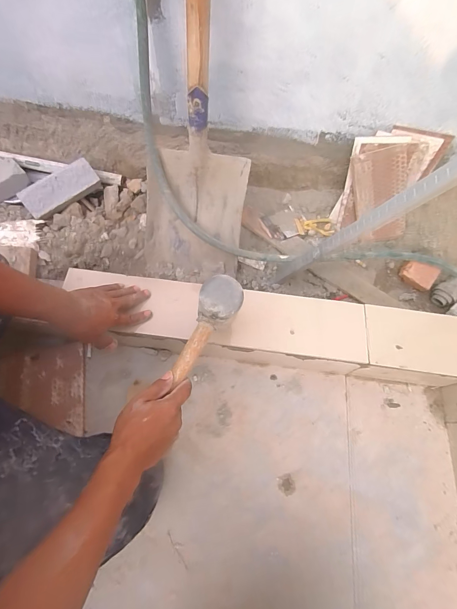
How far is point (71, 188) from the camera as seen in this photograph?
0.79 meters

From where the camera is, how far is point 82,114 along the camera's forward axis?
74.1 cm

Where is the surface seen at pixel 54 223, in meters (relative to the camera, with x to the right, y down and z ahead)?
(-0.466, -0.219, 0.805)

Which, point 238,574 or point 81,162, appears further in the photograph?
point 81,162

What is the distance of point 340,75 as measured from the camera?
61.6 cm

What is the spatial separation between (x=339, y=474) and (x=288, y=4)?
2.707ft

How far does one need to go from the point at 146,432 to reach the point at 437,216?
2.904ft

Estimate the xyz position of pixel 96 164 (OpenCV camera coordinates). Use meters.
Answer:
(-0.381, -0.405, 0.870)

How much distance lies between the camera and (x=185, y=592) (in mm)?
522

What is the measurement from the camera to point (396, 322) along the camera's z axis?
0.62 m

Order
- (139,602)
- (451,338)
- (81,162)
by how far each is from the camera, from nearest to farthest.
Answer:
(139,602) < (451,338) < (81,162)

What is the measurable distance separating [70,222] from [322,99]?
67.2 cm

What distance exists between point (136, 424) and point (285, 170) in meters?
0.71

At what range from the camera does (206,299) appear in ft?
1.51

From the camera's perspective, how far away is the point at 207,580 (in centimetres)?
52.7

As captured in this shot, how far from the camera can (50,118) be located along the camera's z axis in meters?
0.76

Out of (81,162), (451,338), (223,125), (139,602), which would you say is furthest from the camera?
(81,162)

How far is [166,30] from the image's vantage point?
569 mm

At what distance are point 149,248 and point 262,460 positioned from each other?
551 millimetres

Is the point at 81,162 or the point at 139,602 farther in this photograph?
the point at 81,162

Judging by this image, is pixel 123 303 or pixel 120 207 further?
pixel 120 207

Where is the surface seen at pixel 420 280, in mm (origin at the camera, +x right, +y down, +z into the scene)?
(468, -61, 803)
